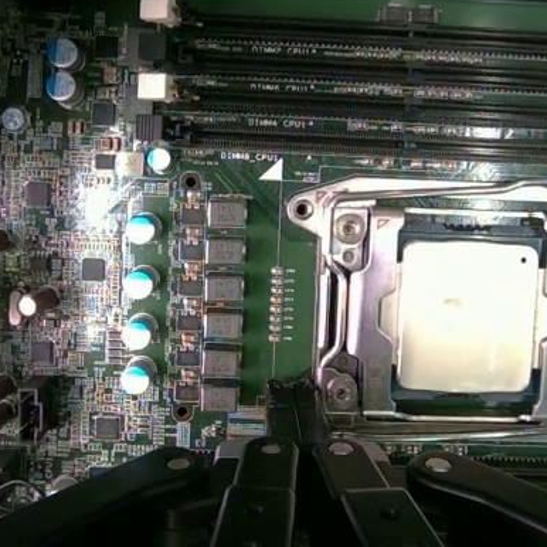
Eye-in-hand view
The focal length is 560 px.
(1) Would the cpu near (472, 318) go between two walls 20 mm apart?
A: No B: Yes
Solution: A
